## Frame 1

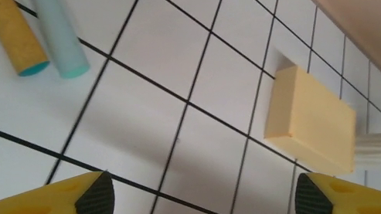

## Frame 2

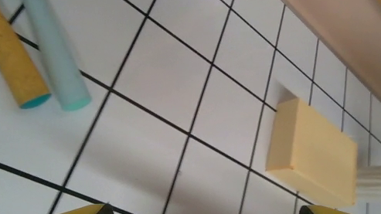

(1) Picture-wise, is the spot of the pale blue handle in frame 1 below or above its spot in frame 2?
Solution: above
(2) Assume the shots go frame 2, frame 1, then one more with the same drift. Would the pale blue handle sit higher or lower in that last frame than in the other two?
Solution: higher
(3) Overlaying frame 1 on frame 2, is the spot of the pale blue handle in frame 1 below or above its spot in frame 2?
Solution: above
